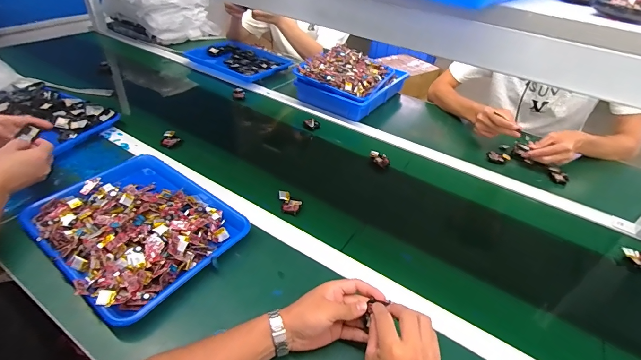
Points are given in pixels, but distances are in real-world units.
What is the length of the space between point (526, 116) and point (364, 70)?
0.509m

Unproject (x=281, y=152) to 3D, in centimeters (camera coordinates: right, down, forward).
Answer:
(-19.2, -13.6, 163.9)

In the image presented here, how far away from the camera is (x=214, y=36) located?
1.385 meters

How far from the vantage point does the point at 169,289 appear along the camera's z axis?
478mm

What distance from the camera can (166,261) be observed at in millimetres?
500

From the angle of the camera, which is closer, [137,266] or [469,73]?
[137,266]

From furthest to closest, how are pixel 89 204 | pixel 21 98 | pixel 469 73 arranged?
1. pixel 469 73
2. pixel 21 98
3. pixel 89 204

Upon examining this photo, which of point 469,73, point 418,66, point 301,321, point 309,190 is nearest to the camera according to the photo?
point 301,321

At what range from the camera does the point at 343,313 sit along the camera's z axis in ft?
1.414

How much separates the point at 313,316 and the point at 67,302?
36.4cm

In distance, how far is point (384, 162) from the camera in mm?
794

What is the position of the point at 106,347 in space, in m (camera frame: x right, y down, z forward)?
(-0.293, 0.230, 0.455)

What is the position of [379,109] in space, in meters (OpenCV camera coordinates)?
(0.185, -0.221, 1.050)

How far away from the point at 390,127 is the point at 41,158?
33.39 inches

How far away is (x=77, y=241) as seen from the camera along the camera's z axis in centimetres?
50.1

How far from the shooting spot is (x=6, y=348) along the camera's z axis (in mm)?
601

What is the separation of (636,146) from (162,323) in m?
1.145

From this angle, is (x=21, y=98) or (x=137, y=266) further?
(x=21, y=98)

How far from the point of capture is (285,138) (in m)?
1.593

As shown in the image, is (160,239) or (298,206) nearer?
(160,239)

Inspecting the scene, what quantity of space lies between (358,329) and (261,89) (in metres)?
0.788

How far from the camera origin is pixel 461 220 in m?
1.143

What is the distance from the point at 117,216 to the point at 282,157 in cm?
112.0
